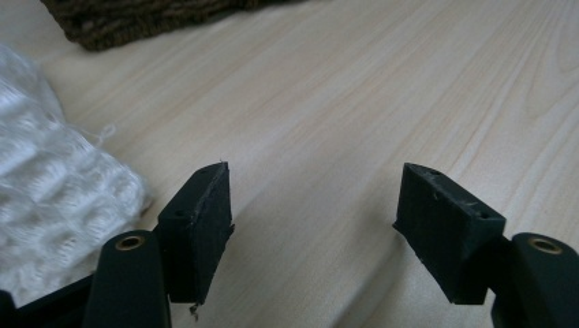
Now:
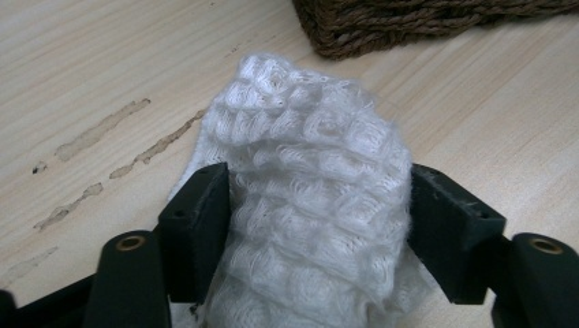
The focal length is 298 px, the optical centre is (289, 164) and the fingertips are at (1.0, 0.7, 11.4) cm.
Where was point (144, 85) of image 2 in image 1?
out of view
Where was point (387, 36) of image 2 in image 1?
[136, 21]
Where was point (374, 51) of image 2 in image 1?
[139, 39]
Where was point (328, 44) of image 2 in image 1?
[72, 33]
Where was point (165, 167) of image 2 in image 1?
out of view
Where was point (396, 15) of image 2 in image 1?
out of view
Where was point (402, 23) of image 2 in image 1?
[137, 6]
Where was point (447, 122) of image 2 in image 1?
[197, 90]
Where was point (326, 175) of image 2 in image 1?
out of view
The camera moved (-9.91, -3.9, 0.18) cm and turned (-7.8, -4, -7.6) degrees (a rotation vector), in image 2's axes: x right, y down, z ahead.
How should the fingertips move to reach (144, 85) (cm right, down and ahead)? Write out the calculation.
Same point in image 1: out of view, so can't triangulate
Depth by eye ~ 14.0 cm
Right of the camera = (x - centre x) * depth / focal length = (144 - 289) * 14.0 / 298 = -6.8 cm
Down from the camera = (y - centre y) * depth / focal length = (85 - 164) * 14.0 / 298 = -3.7 cm
From the fingertips = (right, down, depth) - fingertips = (-6.8, -3.7, 14.0) - (1.0, 0.7, 11.4) = (-7.8, -4.4, 2.6) cm
Is that point where the fingertips would close? no
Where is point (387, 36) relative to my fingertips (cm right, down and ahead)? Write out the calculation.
Same point in image 1: (136, 21)
Lens distortion: small
Without the rotation = (136, 21) rotated by (7.8, 4, 7.6) degrees = (174, -46)
Disparity in x = 174 - 387 = -213 px
Pixels from centre = 174 - 289 = -115 px
Depth = (focal length * move right - pixels from centre * move ahead) / disparity = (298 * (-9.91) - (-115) * 0.18) / (-213) = (-2953.18 - (-20.7)) / (-213) = -2932.48 / (-213) = 13.8 cm
Right of the camera = (x - centre x) * depth / focal length = (387 - 289) * 13.8 / 298 = 4.5 cm
Down from the camera = (y - centre y) * depth / focal length = (36 - 164) * 13.8 / 298 = -5.9 cm
From the fingertips = (right, down, depth) - fingertips = (4.5, -5.9, 13.8) - (1.0, 0.7, 11.4) = (3.5, -6.6, 2.4) cm
Is that point where the fingertips would close? no
